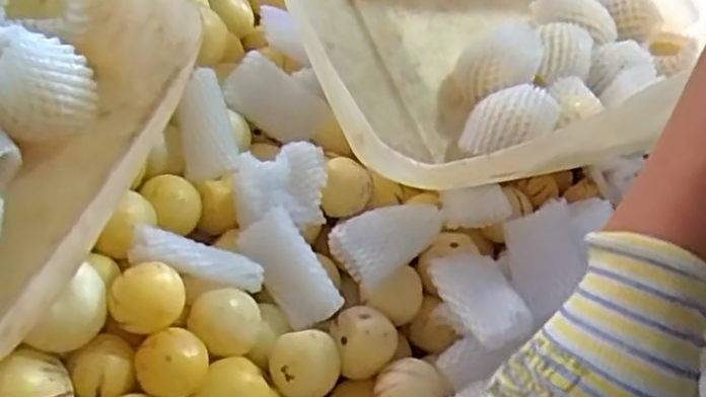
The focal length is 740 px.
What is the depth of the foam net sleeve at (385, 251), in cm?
55.6
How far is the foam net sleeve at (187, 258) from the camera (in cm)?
49.8
